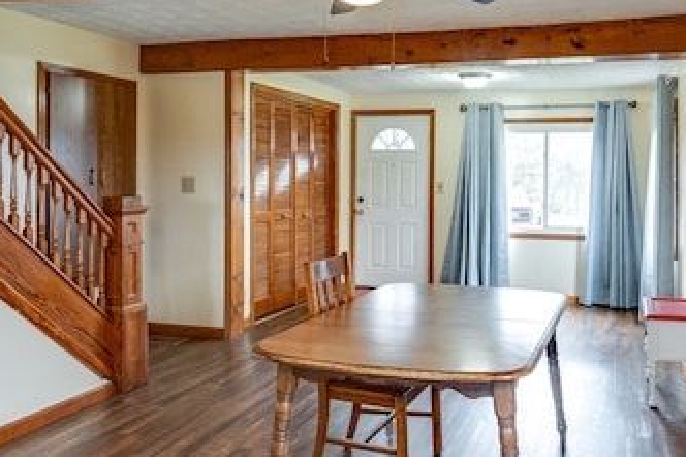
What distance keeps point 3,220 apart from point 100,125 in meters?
1.62

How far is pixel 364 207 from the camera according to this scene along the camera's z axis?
271 inches

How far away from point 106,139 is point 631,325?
4.31 metres

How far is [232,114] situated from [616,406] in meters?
3.28

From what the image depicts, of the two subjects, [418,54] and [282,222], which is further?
[282,222]

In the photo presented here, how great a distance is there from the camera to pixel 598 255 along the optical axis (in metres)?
5.77

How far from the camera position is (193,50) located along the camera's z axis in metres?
4.86

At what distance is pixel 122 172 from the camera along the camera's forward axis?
4930mm

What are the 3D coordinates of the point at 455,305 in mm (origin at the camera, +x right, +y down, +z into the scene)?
(500, 329, 2791)

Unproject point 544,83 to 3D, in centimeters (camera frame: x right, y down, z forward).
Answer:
(183, -132, 554)

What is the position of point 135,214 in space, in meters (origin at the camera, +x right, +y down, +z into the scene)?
(-1.16, -0.10, 3.92)

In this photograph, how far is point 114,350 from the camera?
155 inches

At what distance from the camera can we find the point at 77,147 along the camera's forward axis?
4528 millimetres

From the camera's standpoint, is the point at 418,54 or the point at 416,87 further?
the point at 416,87

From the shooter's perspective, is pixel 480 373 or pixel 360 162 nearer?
pixel 480 373

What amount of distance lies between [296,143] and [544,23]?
2852mm

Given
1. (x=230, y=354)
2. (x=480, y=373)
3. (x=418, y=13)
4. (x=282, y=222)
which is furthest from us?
(x=282, y=222)

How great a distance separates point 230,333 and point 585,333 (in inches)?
108

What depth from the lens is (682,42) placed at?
3434 millimetres

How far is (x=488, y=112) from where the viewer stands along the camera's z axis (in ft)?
19.9

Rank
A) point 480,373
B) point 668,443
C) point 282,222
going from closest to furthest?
point 480,373 < point 668,443 < point 282,222

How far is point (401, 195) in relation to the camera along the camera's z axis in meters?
6.70

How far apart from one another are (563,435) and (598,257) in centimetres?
320
